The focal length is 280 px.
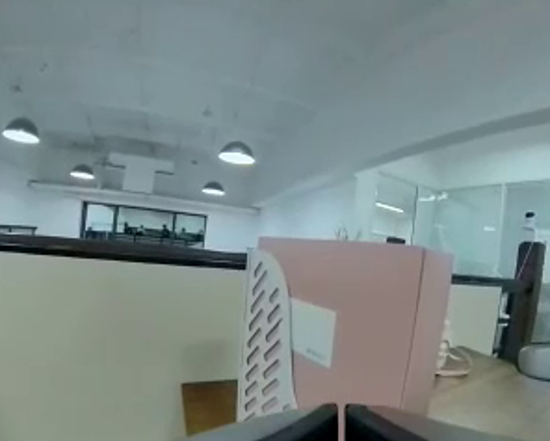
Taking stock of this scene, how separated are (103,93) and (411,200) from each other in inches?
212.73

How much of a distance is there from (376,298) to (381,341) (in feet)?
0.107

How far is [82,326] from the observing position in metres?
0.489

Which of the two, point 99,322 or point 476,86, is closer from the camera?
point 99,322

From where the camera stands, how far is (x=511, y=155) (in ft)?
9.893

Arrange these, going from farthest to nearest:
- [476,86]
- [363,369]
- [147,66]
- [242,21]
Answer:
[147,66]
[242,21]
[476,86]
[363,369]

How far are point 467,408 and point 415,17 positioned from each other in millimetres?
3456

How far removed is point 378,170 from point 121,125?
4839 mm

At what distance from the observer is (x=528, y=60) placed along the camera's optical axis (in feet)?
4.817

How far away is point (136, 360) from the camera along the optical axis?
1.685ft

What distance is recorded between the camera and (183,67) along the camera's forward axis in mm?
3870

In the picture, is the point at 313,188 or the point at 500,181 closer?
the point at 500,181

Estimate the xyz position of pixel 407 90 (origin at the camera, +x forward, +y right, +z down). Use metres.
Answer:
(2.657, 1.316, -1.411)

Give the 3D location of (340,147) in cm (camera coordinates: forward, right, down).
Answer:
(364.4, 84.2, -97.5)

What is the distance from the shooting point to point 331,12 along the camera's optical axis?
271.1 cm

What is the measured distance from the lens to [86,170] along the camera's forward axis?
5950mm

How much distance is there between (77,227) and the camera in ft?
19.763
